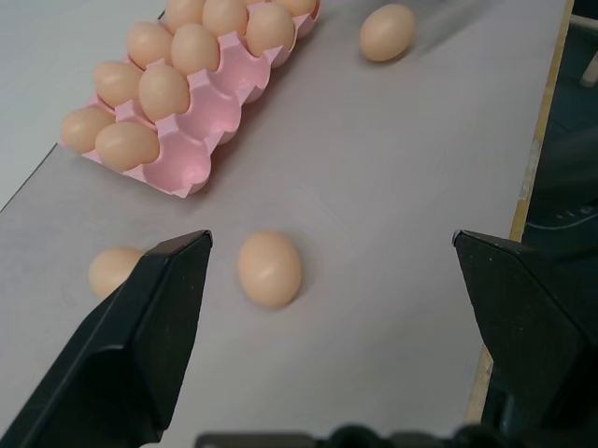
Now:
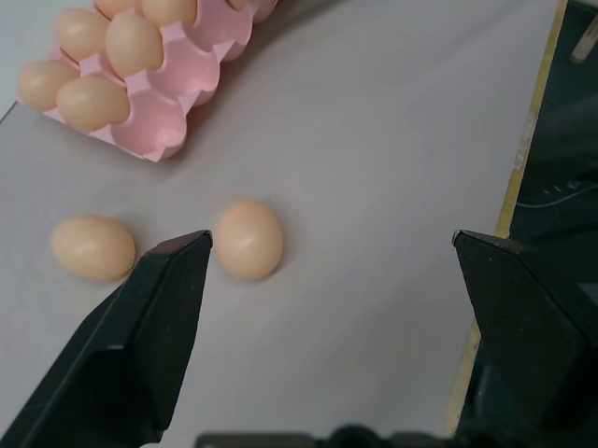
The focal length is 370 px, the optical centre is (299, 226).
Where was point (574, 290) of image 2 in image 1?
on the gripper
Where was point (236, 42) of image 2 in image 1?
[256, 86]
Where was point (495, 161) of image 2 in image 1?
[502, 192]
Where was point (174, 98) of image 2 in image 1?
[199, 139]
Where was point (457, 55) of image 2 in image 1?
[462, 92]
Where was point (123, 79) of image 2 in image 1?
[154, 123]
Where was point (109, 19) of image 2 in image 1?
[143, 69]
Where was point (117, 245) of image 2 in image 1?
hidden
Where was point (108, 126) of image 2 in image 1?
[140, 165]
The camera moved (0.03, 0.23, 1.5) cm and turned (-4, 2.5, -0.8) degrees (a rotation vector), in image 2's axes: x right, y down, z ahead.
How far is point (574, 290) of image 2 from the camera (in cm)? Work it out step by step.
Match in image 1: it moves with the camera, so can't triangulate
Estimated depth ≈ 6.7 cm
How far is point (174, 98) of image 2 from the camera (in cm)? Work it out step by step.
Match in image 1: (199, 139)
Lens distortion: small
With the camera's turn undone = (199, 139) rotated by (4, -2.5, 0.8) degrees = (181, 108)
Parallax in y = 108 − 98 = 10 px
Pixels from centre = 108 − 226 = -118 px
Depth = (focal length × move down − pixels from centre × move ahead) ÷ parallax = (370 × 0.23 − (-118) × 1.5) ÷ 10 = (85.1 − (-177)) ÷ 10 = 262.1 ÷ 10 = 26.2 cm
